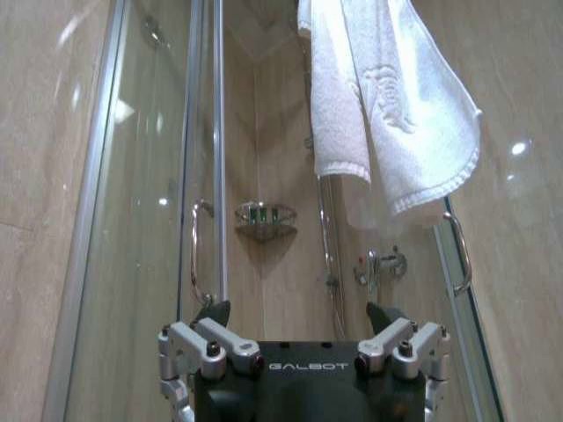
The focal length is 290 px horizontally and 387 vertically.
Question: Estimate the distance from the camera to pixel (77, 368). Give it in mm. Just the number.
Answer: 608

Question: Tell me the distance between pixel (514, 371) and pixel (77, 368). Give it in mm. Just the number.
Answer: 1149

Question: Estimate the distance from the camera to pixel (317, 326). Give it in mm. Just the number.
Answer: 1179

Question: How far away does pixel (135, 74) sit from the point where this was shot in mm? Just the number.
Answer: 932

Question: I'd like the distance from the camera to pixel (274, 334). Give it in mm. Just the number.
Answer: 1279

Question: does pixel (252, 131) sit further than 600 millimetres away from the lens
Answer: yes

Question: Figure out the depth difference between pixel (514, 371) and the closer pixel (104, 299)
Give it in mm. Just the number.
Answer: 185

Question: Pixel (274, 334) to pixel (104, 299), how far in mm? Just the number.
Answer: 759

